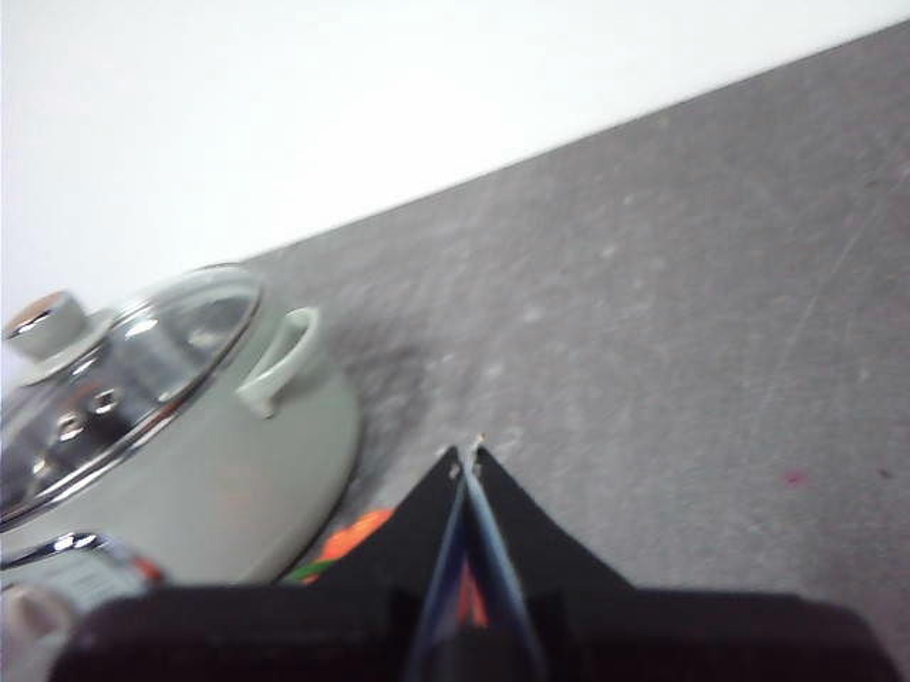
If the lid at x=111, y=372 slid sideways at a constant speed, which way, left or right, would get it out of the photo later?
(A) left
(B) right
(B) right
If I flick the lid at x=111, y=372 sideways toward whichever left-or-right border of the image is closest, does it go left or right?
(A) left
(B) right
(A) left
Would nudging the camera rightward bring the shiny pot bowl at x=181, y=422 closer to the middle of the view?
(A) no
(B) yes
(A) no
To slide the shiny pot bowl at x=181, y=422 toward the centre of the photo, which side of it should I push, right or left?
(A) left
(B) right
(A) left
